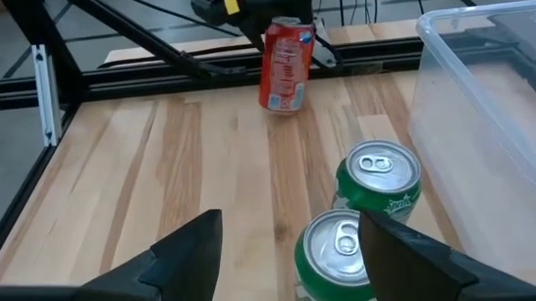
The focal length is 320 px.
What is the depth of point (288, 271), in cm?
32.1
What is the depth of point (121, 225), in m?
0.376
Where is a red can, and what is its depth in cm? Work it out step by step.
Position in the image: (290, 35)
Edge pixels: (281, 113), (291, 17)
Apparent size = √((291 − 281)² + (113 − 17)²) = 97 px
Physical size ≈ 12.4 cm
Depth = focal length × physical size ÷ apparent size = 320 × 12.4 ÷ 97 = 40.9 cm
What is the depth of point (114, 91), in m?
0.551
